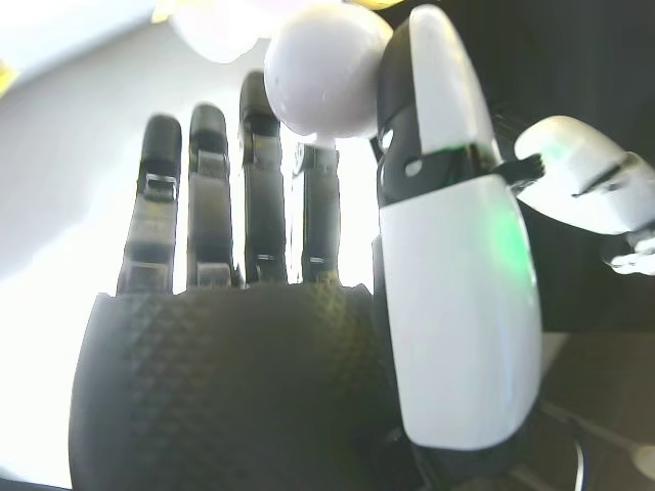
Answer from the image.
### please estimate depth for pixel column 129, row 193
~12.7 inches.

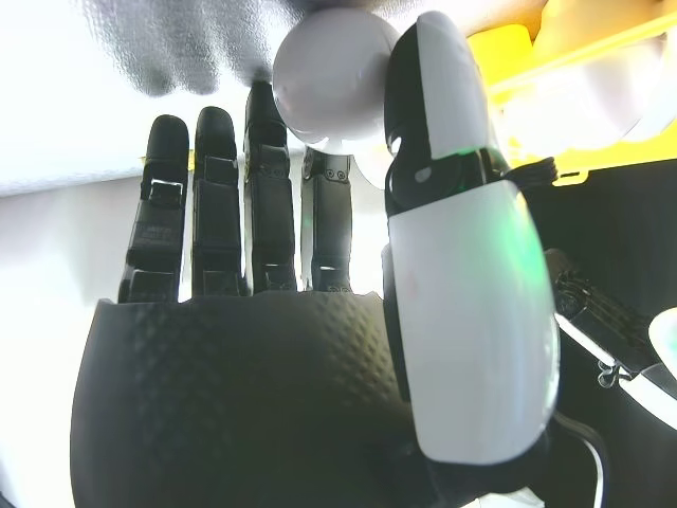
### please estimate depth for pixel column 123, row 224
~13.5 inches.

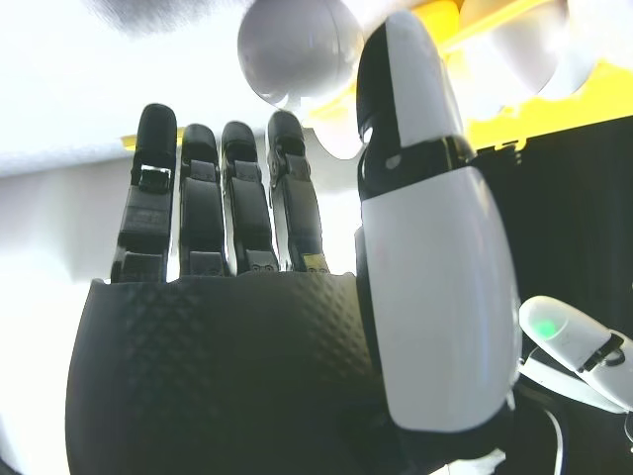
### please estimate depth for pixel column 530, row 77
~5.1 inches.

